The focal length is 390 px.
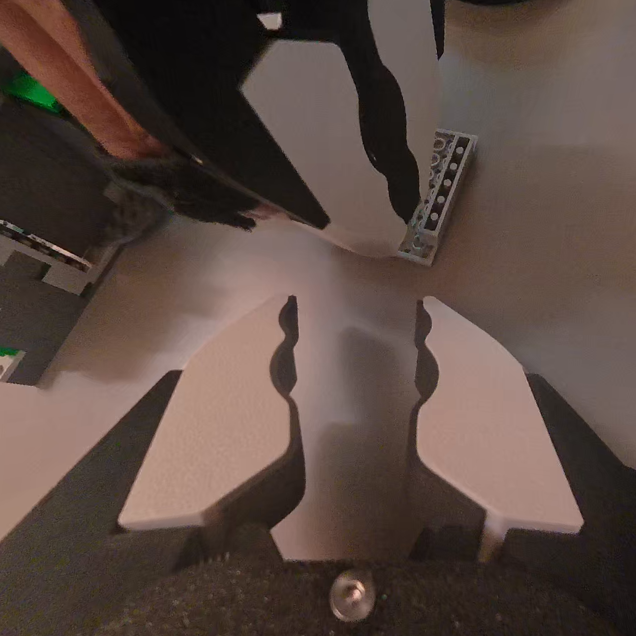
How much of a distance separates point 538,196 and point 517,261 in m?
0.03

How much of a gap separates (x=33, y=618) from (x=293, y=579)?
33mm

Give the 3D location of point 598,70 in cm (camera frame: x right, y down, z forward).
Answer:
(12.9, -11.3, 16.7)

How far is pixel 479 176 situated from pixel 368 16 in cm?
10.1

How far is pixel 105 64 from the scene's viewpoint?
6.7cm

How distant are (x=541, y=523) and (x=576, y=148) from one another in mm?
167

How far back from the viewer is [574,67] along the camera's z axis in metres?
0.17

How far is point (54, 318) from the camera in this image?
0.651 feet

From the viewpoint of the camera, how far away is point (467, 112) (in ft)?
0.59

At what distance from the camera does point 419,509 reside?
0.237ft

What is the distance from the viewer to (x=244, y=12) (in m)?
0.07

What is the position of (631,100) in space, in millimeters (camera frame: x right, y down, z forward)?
(139, -95, 158)

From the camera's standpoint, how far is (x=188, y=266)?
19.9 cm

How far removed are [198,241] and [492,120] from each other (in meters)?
0.15

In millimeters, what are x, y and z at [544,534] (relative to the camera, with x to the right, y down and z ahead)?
(36, 34, 56)

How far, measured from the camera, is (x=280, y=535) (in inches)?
5.93

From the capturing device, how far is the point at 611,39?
0.17m

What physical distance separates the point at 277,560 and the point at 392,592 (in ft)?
0.06
